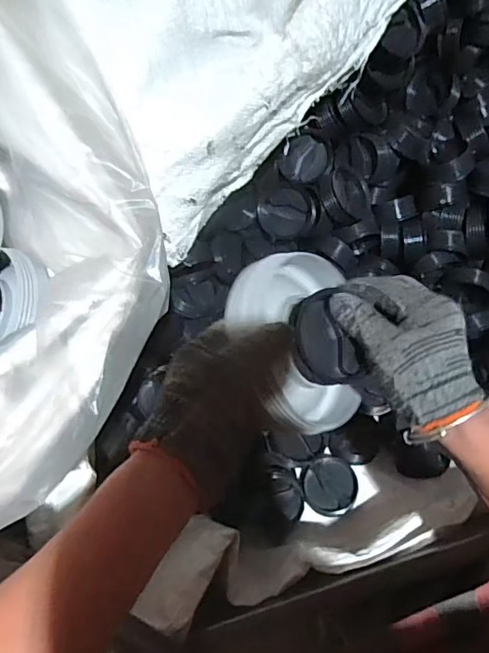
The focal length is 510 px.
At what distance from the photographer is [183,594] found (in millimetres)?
450

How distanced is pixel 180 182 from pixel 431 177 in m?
0.344

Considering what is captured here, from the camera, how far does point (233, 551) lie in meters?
0.483

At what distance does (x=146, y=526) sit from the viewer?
27.6 centimetres

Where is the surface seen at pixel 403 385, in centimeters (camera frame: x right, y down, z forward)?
(10.6, 3.9, 33.4)

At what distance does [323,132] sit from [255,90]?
156mm

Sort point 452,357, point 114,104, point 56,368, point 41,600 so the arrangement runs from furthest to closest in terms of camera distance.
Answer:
point 114,104 > point 56,368 > point 452,357 > point 41,600

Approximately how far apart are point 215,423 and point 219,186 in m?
0.335

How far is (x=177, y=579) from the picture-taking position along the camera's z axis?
463 mm

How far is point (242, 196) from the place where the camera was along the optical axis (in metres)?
0.638

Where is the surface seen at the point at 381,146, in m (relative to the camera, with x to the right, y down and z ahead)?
(0.178, -0.234, 0.654)

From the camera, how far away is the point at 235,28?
516 millimetres

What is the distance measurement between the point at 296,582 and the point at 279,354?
28.3cm

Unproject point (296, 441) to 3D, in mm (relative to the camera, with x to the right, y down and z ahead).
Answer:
(64, 141, 618)

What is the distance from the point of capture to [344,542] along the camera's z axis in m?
0.583

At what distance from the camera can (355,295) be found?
1.205 feet

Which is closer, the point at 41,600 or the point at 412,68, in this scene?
the point at 41,600

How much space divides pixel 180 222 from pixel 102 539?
0.362m

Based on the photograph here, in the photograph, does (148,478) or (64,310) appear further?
(64,310)

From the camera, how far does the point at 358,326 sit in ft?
1.176

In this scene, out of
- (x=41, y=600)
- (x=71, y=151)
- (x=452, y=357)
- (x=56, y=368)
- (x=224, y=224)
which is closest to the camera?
(x=41, y=600)

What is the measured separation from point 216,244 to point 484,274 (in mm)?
358

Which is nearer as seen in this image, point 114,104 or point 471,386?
point 471,386
